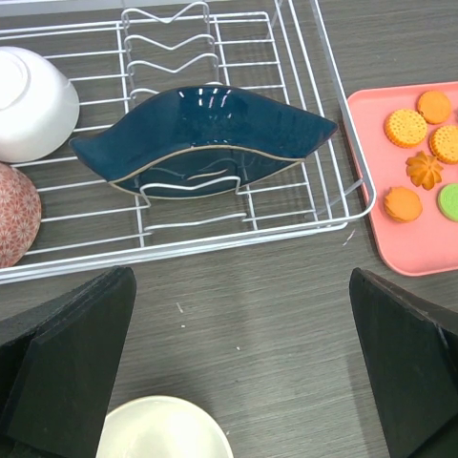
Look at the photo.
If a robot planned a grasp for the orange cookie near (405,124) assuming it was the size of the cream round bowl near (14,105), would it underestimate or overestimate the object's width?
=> overestimate
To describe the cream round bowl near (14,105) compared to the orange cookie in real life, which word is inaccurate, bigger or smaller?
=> smaller
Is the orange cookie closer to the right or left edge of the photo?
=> right
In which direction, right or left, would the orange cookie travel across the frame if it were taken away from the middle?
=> right
